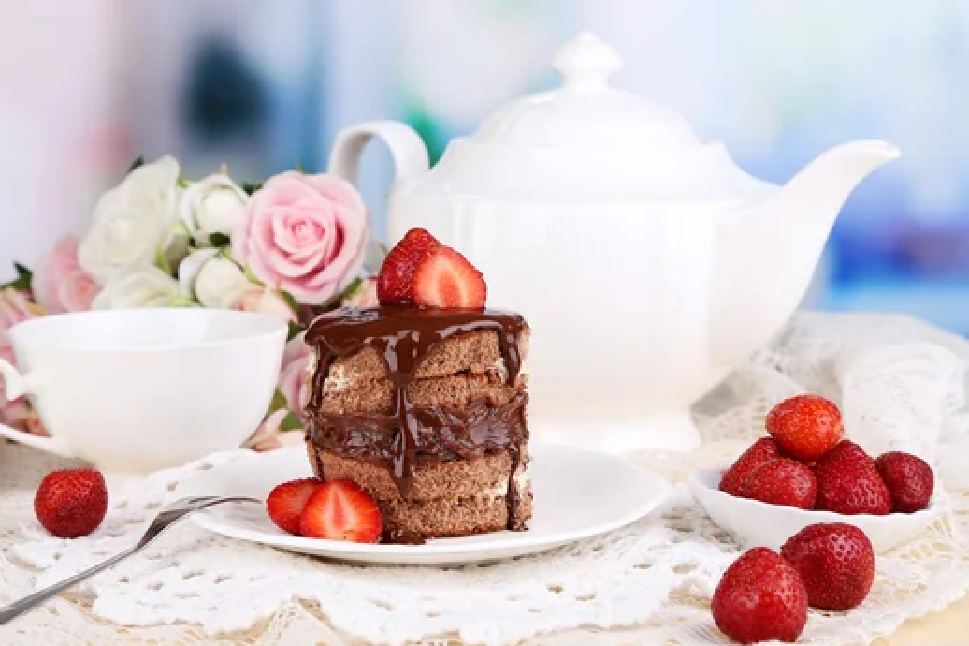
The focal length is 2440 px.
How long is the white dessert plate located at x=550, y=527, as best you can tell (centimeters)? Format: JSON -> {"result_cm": 16.4}
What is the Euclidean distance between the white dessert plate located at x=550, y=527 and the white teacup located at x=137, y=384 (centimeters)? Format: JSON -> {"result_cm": 17.1}
